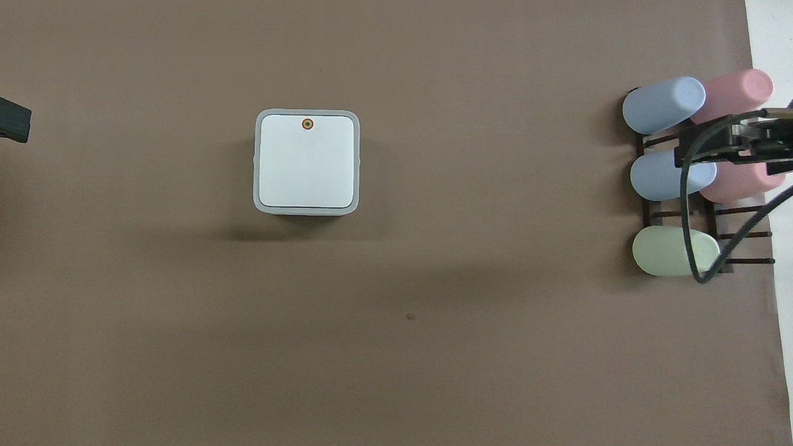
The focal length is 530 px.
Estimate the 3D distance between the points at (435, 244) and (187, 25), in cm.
56.4
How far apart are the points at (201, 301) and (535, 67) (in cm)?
68.3
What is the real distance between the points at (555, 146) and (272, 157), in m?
0.48
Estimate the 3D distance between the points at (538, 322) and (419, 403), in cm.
23.1
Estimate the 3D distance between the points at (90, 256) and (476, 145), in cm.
66.1
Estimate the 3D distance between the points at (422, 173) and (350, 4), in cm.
32.2
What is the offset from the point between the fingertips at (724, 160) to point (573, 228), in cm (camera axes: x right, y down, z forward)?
1.3, 10.7, 34.1
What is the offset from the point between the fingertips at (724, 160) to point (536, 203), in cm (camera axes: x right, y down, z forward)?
-4.6, 6.7, 34.8
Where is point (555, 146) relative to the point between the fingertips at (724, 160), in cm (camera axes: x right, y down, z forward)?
-1.0, -2.9, 35.7
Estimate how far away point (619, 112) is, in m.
0.89
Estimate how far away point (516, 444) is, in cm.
82.4
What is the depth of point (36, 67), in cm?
89.4
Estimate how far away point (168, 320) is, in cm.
84.6
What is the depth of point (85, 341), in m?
0.83
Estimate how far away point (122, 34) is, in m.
0.91
